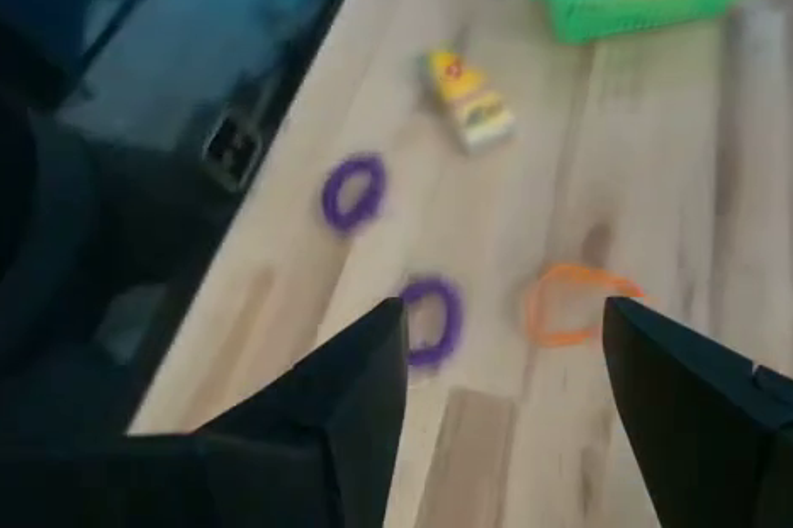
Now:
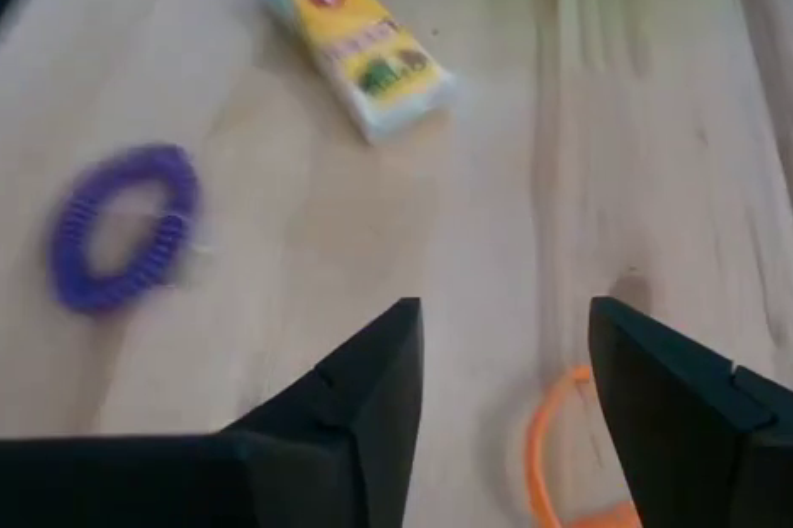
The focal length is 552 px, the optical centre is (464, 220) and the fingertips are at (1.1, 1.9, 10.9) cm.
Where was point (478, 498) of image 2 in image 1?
[500, 328]
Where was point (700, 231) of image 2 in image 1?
[649, 204]
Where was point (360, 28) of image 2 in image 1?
[470, 89]
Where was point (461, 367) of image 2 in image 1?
[500, 265]
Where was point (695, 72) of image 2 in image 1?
[672, 109]
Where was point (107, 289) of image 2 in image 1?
[345, 221]
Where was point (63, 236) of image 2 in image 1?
[328, 195]
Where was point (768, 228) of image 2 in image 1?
[694, 203]
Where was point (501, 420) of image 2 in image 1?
[517, 292]
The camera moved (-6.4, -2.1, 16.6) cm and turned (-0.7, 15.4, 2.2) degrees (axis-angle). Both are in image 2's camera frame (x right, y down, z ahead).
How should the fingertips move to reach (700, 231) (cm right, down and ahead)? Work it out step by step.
Same point in image 1: (649, 204)
Lens distortion: small
Without the rotation = (649, 204) rotated by (0.7, -15.4, -2.2) degrees = (493, 194)
Shift in x = 493 - 700 = -207 px
Pixels from centre = 493 - 464 = 29 px
Depth = (focal length * move right - pixels from centre * move ahead) / shift = (552 * (-6.4) - 29 * 16.6) / (-207) = (-3532.8 - 481.4) / (-207) = -4014.2 / (-207) = 19.4 cm
Right of the camera = (x - centre x) * depth / focal length = (700 - 464) * 19.4 / 552 = 8.3 cm
Down from the camera = (y - centre y) * depth / focal length = (231 - 220) * 19.4 / 552 = 0.4 cm
Offset = (right, down, depth) - fingertips = (8.3, 0.4, 19.4) - (1.1, 1.9, 10.9) = (7.2, -1.5, 8.5) cm
Between the fingers? no
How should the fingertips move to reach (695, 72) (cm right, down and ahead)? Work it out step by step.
Same point in image 1: (672, 109)
Lens distortion: small
Without the rotation = (672, 109) rotated by (0.7, -15.4, -2.2) degrees = (511, 104)
Shift in x = 511 - 695 = -184 px
Pixels from centre = 511 - 464 = 47 px
Depth = (focal length * move right - pixels from centre * move ahead) / shift = (552 * (-6.4) - 47 * 16.6) / (-184) = (-3532.8 - 780.2) / (-184) = -4313 / (-184) = 23.4 cm
Right of the camera = (x - centre x) * depth / focal length = (695 - 464) * 23.4 / 552 = 9.8 cm
Down from the camera = (y - centre y) * depth / focal length = (72 - 220) * 23.4 / 552 = -6.3 cm
Offset = (right, down, depth) - fingertips = (9.8, -6.3, 23.4) - (1.1, 1.9, 10.9) = (8.7, -8.2, 12.5) cm
Between the fingers? no
